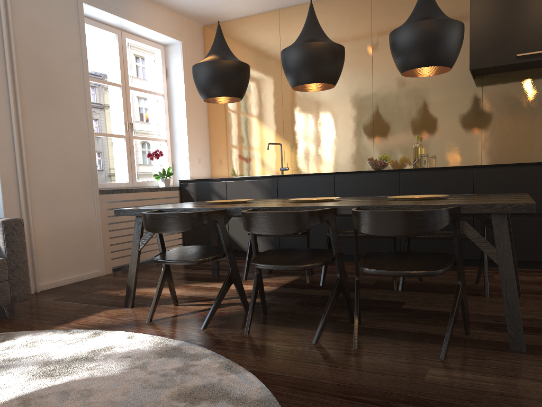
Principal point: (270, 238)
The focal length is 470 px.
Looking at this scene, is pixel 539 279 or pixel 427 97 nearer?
pixel 539 279

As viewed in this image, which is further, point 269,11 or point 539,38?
point 269,11

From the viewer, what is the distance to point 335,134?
5261mm

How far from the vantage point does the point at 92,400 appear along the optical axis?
180 centimetres

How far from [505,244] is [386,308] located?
951 millimetres

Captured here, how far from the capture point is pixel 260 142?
5.70 meters

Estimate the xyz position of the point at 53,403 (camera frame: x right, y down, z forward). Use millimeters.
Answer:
(-831, 628, 1791)

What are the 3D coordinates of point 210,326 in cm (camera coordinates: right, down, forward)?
(-35, 51, 272)

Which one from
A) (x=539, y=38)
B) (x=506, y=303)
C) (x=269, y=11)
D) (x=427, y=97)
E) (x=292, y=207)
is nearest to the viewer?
(x=506, y=303)

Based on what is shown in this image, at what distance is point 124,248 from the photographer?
186 inches

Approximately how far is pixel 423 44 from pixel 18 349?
2676 mm

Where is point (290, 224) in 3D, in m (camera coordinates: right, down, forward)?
(0.10, -0.07, 2.30)

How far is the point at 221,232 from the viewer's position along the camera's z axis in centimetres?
275

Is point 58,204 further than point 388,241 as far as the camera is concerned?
No

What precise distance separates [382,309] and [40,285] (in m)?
2.78

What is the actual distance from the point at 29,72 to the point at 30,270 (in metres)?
1.59

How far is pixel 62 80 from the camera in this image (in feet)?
13.3

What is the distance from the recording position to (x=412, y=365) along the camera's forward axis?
2.03 m

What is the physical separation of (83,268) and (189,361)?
8.26 ft

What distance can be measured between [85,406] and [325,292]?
201 cm

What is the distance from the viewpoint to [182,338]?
2517mm

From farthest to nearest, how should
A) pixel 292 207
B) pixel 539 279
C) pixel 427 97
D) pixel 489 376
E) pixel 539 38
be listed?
pixel 427 97
pixel 539 38
pixel 539 279
pixel 292 207
pixel 489 376

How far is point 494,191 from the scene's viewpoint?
3970 millimetres
